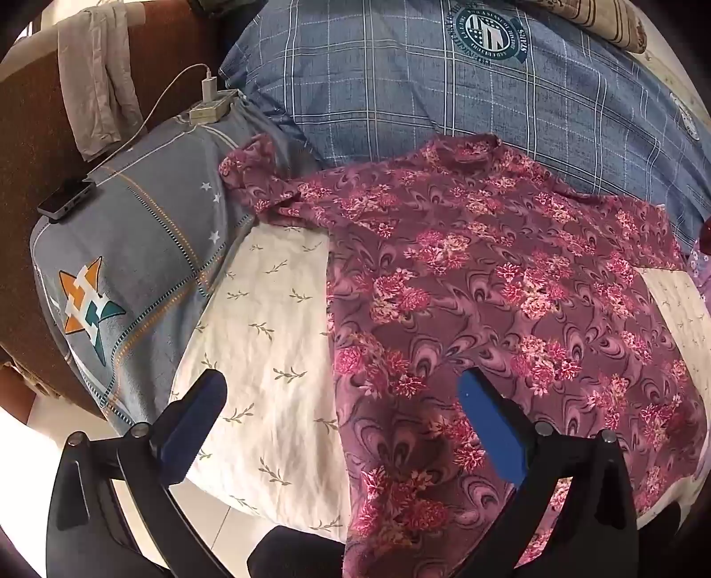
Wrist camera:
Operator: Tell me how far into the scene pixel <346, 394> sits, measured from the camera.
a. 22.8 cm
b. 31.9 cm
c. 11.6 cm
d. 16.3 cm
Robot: d.
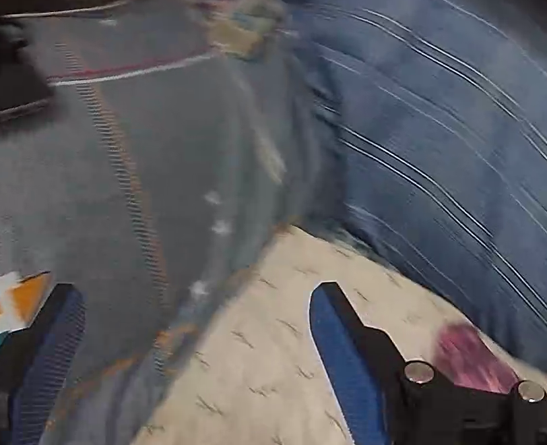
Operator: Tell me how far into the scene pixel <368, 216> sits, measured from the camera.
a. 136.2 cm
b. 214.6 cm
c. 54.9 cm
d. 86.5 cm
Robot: c.
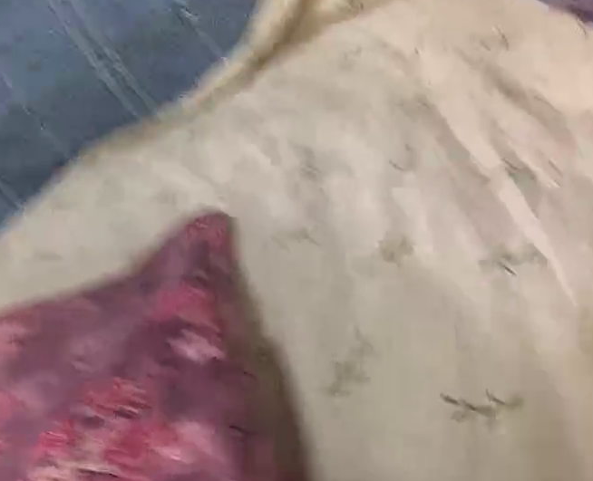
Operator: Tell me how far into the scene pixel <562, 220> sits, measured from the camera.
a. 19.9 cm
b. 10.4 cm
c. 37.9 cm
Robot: a.
